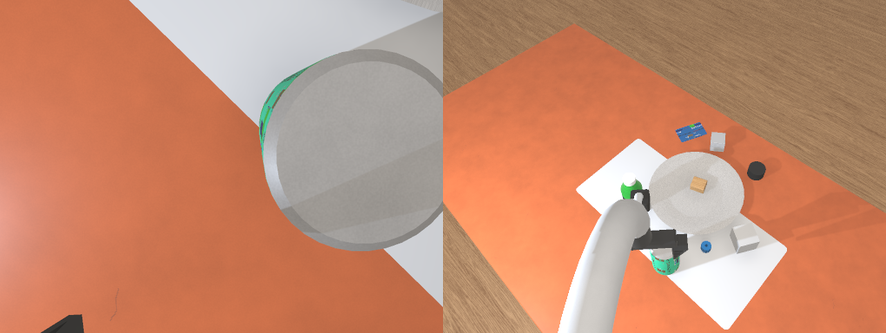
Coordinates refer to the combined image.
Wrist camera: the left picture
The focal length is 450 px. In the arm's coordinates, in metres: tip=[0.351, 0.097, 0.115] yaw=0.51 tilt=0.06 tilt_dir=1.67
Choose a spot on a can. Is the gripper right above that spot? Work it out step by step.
Can: pixel (362, 148)
Spot straight below the gripper: (260, 196)
Gap right in the image ≈ 0.031 m
Gap up in the image ≈ 0.043 m
Image right, in the arm's axes = (cos(yaw), sin(yaw)) = (cos(0.51), sin(0.51)) = (0.873, 0.488)
Image up, in the arm's axes = (-sin(yaw), cos(yaw)) = (-0.488, 0.873)
Move = gap right · image right + gap up · image up = 0.031 · (0.873, 0.488) + 0.043 · (-0.488, 0.873) = (0.006, 0.053) m
New position = tip + move = (0.351, 0.097) + (0.006, 0.053) = (0.357, 0.150) m
Distance to move = √(0.006² + 0.053²) = 0.053 m
Lined up (within 0.02 m)? 0.053 ≥ 0.02, so no
